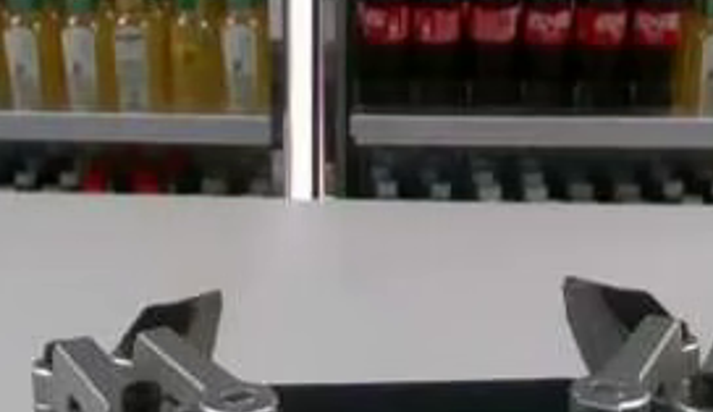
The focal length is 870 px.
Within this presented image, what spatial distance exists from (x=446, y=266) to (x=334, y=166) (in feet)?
1.851

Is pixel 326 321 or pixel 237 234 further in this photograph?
pixel 237 234

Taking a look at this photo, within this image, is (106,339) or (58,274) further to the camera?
(58,274)

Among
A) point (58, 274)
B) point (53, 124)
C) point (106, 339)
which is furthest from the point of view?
point (53, 124)

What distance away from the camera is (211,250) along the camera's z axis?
23.41 inches

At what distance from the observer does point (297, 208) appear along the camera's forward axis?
661 mm

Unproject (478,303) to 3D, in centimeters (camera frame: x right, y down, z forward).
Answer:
(7.4, 5.7, 53.1)

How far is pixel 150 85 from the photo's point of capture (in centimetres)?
114.5

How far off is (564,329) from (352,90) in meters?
0.675

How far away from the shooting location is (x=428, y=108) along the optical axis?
113.4 cm

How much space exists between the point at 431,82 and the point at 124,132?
0.407 m

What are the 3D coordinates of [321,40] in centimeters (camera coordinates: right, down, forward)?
(-4.1, -19.2, 99.4)

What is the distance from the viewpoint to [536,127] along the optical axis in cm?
111.0

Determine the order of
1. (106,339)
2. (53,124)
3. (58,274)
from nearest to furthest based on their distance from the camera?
(106,339)
(58,274)
(53,124)

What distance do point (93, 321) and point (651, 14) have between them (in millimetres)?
837

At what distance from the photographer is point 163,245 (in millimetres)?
603

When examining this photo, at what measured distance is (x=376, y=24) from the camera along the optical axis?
1097 millimetres

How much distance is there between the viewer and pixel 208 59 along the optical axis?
1138mm

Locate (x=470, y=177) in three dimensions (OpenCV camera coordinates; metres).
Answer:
(0.171, -0.045, 1.305)

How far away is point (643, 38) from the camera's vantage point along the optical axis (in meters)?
1.095

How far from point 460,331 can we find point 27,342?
0.239 m

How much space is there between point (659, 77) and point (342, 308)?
0.758 m

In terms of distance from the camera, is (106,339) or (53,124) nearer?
(106,339)
